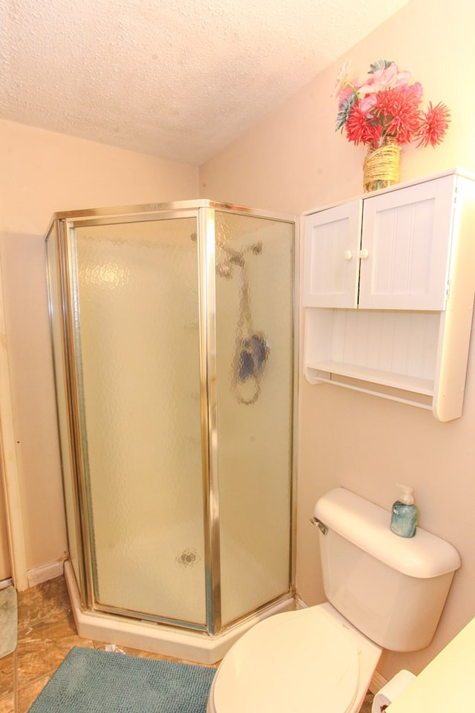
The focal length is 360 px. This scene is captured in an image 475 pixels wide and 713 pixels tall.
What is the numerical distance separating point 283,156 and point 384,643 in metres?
1.82

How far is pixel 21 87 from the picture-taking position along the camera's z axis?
140 cm

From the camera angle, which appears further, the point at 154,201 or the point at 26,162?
the point at 154,201

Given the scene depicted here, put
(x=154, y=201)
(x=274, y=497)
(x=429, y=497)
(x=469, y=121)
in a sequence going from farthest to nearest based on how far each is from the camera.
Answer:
(x=154, y=201), (x=274, y=497), (x=429, y=497), (x=469, y=121)

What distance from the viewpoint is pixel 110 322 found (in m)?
1.57

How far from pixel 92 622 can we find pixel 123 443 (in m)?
0.79

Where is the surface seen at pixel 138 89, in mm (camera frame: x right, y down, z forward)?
(-390, -1049, 1423)

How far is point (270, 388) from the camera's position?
161cm

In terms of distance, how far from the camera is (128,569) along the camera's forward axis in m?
1.69

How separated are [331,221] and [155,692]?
6.09 ft

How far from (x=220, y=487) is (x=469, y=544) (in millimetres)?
867

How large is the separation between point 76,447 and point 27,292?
2.66 ft

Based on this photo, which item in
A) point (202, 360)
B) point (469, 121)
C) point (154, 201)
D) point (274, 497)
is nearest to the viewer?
point (469, 121)

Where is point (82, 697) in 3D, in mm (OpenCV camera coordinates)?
(-592, 1295, 1377)

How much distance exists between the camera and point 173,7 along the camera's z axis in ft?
3.45

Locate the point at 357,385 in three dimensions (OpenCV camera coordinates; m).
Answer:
(0.44, 0.11, 1.32)

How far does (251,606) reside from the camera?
1.65 meters

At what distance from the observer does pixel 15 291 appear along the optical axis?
5.77 feet

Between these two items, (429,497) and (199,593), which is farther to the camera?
(199,593)

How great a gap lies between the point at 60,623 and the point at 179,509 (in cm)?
81

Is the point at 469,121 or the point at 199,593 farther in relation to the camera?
the point at 199,593

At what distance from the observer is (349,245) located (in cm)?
111

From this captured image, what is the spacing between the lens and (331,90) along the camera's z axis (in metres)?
1.32
